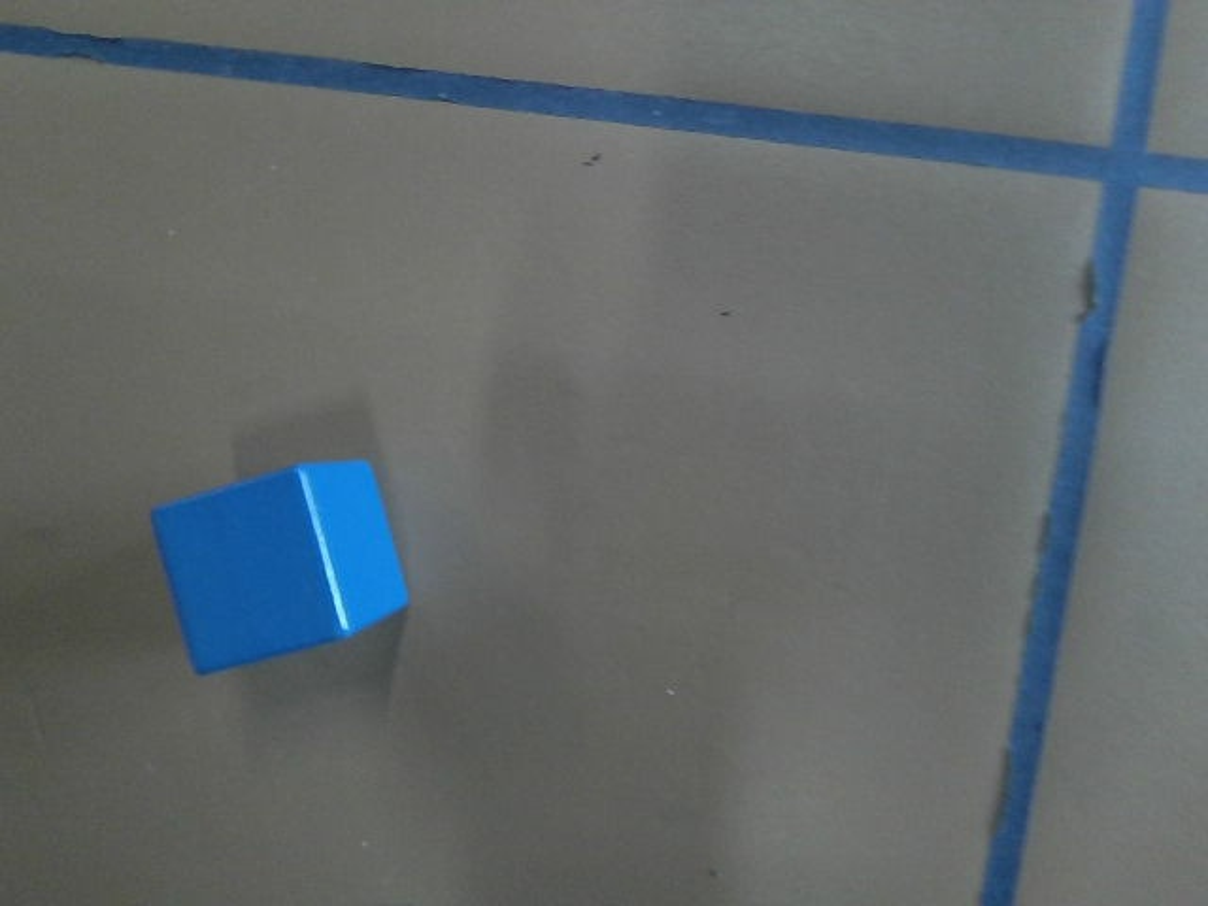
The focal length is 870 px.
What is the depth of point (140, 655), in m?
0.30
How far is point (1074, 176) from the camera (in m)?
0.26
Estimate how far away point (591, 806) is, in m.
0.28
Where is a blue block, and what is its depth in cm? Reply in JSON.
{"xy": [278, 561], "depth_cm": 24.3}
